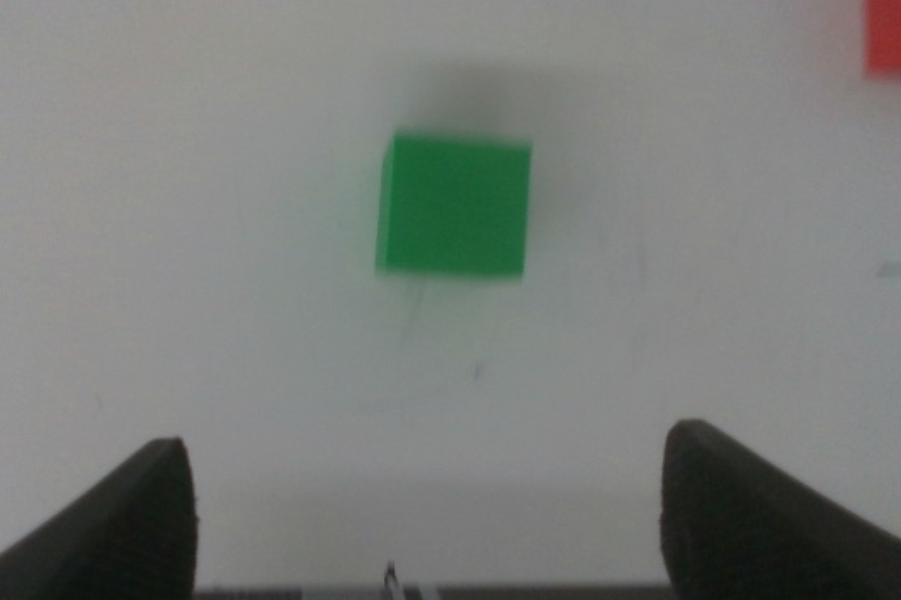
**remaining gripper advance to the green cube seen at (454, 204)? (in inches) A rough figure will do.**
6 in

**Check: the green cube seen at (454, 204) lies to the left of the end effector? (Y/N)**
N

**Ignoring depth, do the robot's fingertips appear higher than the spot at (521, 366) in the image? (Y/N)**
N

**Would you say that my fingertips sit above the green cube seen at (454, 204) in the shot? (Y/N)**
N

